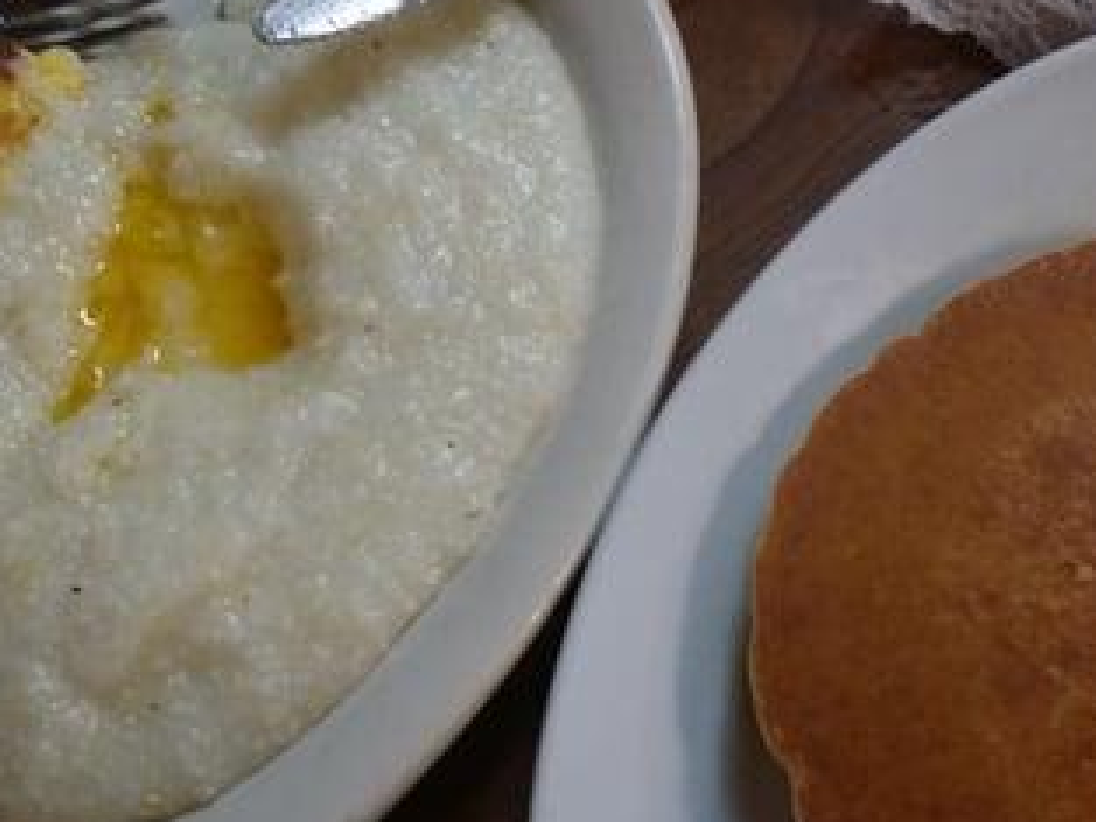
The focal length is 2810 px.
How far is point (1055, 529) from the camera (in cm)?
46.3
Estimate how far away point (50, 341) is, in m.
0.531
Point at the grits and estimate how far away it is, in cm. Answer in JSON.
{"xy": [246, 438], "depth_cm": 51.4}
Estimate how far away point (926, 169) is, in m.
0.511
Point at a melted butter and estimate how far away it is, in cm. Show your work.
Position in the image: (176, 288)
Edges: (54, 407), (264, 211)
Span in the image = √((264 - 54)² + (407 - 211)²) = 287 px
True span ≈ 5.5 cm
Depth = focal length × true span / span in the image = 2810 × 5.5 / 287 = 53.9 cm
